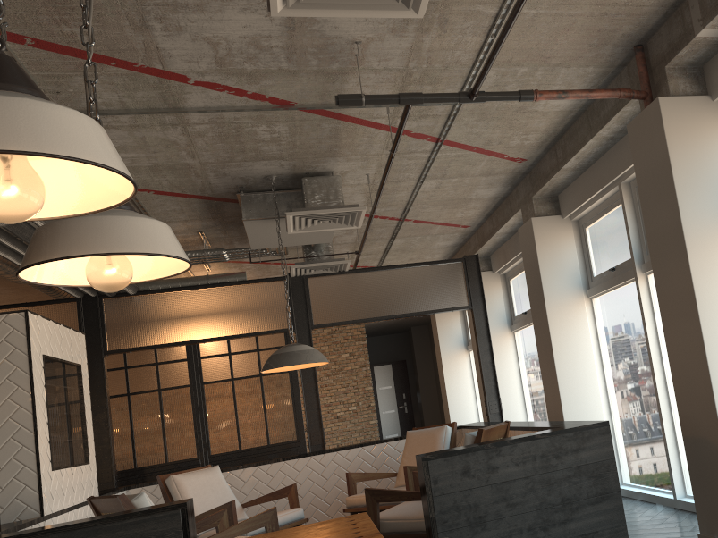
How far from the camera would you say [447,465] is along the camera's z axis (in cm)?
423

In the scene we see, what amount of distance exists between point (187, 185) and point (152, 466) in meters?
4.08

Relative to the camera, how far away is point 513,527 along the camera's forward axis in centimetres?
418

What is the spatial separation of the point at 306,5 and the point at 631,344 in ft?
13.7

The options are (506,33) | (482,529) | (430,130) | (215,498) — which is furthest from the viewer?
(215,498)

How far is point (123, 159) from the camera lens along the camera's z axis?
5.75m

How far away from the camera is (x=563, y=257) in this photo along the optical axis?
6807mm

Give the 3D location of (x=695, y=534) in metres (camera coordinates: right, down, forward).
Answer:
(2.10, 1.71, 4.34)

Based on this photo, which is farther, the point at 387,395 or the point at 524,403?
the point at 387,395

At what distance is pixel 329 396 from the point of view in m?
13.1

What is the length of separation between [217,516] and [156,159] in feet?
8.20

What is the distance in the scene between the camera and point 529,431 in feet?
17.3

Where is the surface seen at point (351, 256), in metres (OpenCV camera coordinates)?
(-0.06, -0.15, 9.87)

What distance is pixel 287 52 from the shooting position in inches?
169

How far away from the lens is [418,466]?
14.5ft

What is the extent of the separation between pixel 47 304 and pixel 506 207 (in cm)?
463

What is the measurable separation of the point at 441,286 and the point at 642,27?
16.1 ft

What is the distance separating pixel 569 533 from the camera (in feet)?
13.8

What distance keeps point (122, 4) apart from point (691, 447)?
3737 mm

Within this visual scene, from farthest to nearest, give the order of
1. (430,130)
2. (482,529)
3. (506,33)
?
1. (430,130)
2. (482,529)
3. (506,33)

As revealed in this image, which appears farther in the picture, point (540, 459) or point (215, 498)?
point (215, 498)

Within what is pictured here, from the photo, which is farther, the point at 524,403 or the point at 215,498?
the point at 524,403

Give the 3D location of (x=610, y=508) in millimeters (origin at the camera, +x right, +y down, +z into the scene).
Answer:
(1480, 1450, 4231)
